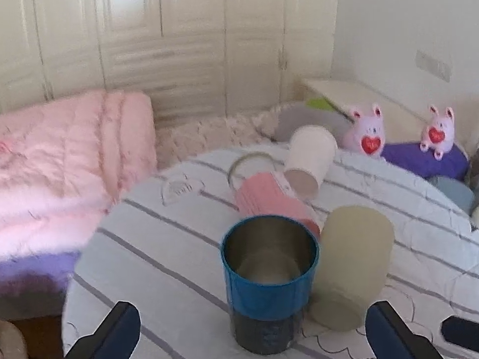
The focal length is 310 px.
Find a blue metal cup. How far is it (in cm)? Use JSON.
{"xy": [270, 254], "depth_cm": 22.6}
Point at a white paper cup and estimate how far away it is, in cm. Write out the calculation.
Location: (313, 147)
Edge pixels: (289, 151), (328, 170)
Apparent span = sqrt((328 - 289)^2 + (170 - 151)^2) = 43 px
True span ≈ 5.7 cm
Depth = focal length * true span / apparent span = 310 * 5.7 / 43 = 41.1 cm
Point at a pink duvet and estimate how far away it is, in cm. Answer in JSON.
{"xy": [35, 181], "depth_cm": 68.1}
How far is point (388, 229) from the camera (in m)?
0.272
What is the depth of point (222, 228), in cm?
35.1
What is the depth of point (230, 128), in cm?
148.0
